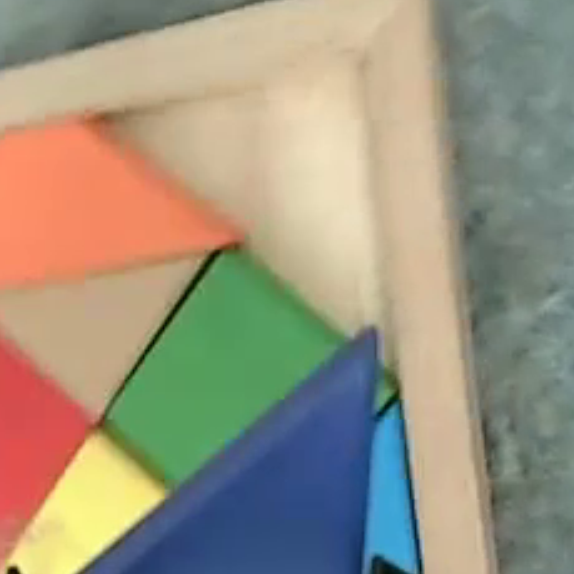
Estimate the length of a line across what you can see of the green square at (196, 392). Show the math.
Real size ≈ 3.8 cm
Edges: (139, 459), (287, 290)
Apparent size = √((287 − 139)² + (459 − 290)²) = 225 px
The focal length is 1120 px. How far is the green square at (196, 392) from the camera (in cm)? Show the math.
Depth = focal length × real size / apparent size = 1120 × 3.8 / 225 = 18.9 cm
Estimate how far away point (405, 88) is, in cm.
16.4
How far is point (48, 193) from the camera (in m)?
0.188
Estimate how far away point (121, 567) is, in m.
0.114
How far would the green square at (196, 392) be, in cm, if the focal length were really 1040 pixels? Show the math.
Depth = focal length × real size / apparent size = 1040 × 3.8 / 225 = 17.6 cm
